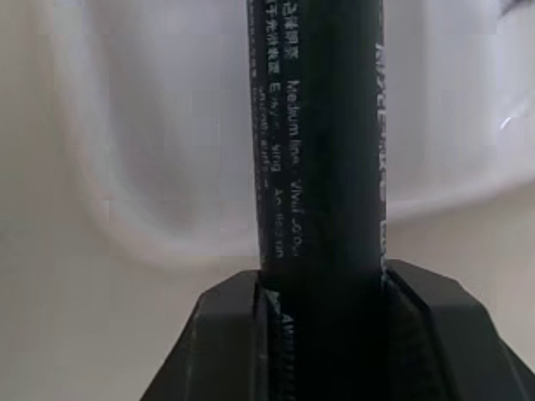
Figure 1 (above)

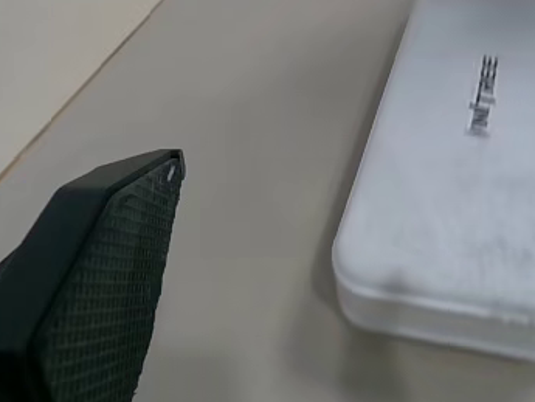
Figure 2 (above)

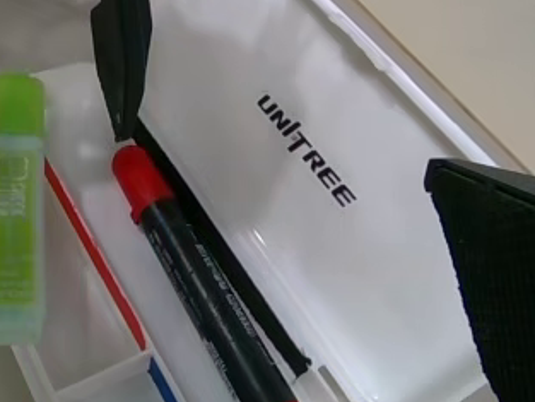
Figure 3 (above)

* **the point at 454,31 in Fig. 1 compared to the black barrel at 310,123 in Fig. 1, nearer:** black barrel at 310,123 in Fig. 1
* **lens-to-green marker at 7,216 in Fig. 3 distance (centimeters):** 21
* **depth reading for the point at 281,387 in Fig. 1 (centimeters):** 9
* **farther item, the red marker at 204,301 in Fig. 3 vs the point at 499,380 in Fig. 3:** red marker at 204,301 in Fig. 3
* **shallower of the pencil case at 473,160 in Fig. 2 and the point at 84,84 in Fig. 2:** pencil case at 473,160 in Fig. 2
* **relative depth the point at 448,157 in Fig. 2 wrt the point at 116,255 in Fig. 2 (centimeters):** 14
